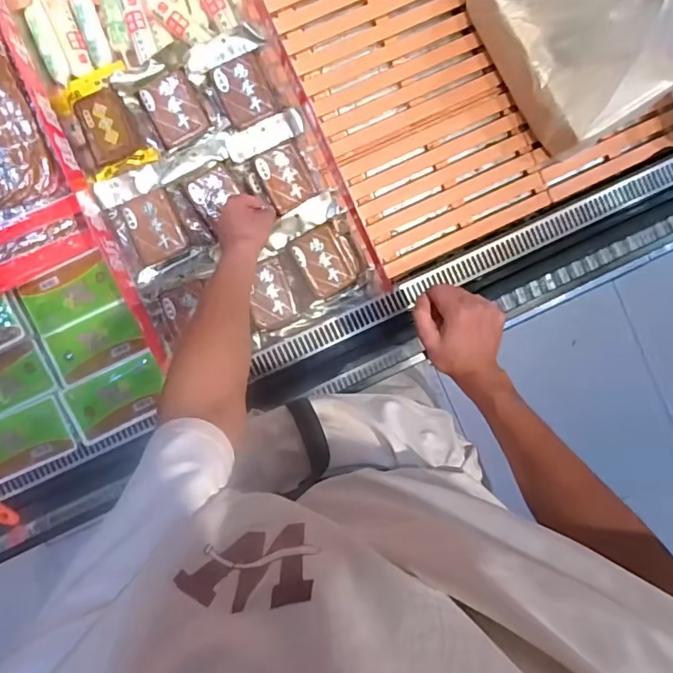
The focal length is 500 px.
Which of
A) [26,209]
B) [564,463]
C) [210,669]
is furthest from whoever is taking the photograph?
[26,209]

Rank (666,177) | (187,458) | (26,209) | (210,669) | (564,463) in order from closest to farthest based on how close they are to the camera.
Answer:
(210,669), (187,458), (564,463), (26,209), (666,177)

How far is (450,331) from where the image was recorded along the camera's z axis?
586mm

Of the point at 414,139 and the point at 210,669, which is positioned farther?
the point at 414,139

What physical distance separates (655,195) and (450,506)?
71.5cm

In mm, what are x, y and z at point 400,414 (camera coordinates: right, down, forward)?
(68, 81, 564)

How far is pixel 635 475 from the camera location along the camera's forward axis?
1.817m

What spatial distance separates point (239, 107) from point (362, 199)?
0.249 meters

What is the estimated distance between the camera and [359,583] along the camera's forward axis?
248 millimetres

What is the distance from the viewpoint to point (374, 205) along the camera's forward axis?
84.6cm

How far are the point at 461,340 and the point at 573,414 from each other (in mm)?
1529

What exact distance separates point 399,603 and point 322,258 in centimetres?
56.9

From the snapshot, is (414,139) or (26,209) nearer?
(26,209)

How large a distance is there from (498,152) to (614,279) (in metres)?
0.905

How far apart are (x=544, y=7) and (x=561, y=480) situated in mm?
682

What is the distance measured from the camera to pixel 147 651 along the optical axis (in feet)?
0.722

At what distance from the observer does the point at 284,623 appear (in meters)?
0.233

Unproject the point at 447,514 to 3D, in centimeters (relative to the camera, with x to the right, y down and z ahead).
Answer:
(7.3, 11.7, 35.6)

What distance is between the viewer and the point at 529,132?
85.3 cm

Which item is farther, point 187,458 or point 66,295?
point 66,295

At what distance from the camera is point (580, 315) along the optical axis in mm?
1714

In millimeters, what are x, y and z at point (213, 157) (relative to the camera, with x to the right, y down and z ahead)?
(-188, -274, 728)

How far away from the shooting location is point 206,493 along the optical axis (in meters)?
0.327
